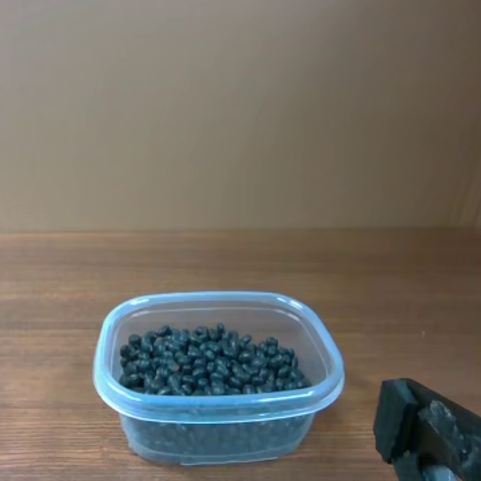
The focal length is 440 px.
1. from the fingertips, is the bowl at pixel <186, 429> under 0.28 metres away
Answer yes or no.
Yes.
